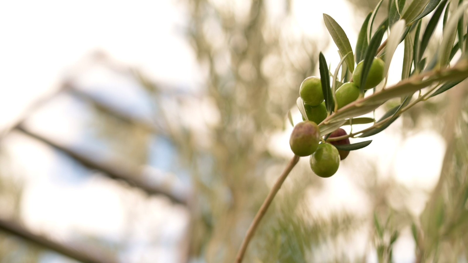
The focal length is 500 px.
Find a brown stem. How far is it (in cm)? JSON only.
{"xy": [265, 209], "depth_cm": 31.8}
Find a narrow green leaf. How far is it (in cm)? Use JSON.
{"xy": [371, 56], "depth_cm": 28.4}
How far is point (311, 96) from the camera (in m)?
0.32
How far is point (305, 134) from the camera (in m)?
0.29
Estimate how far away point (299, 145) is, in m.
0.29
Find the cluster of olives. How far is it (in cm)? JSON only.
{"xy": [318, 113], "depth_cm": 33.4}
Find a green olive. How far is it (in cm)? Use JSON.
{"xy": [325, 160], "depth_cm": 31.0}
